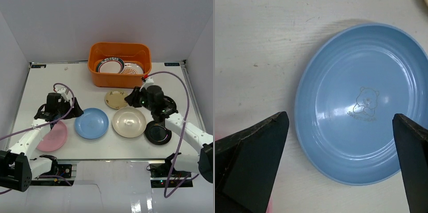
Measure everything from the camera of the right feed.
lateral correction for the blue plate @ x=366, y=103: Right
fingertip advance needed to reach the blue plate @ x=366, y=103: 3.1 inches
